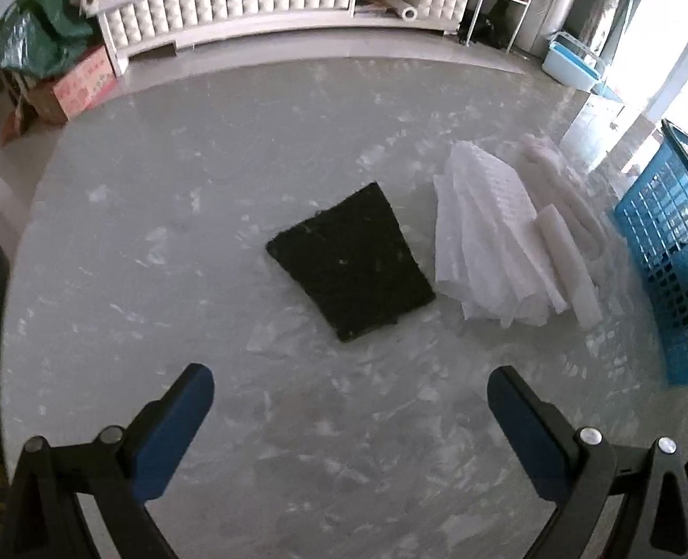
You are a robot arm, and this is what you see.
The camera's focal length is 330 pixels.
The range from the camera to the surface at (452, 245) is 7.8 in.
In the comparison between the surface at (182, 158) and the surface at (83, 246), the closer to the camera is the surface at (83, 246).
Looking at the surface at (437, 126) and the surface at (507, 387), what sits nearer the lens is the surface at (507, 387).
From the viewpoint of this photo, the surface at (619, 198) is 11.5 in away.
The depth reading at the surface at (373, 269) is 8.3 in.
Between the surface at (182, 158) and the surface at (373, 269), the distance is 7.7 in.
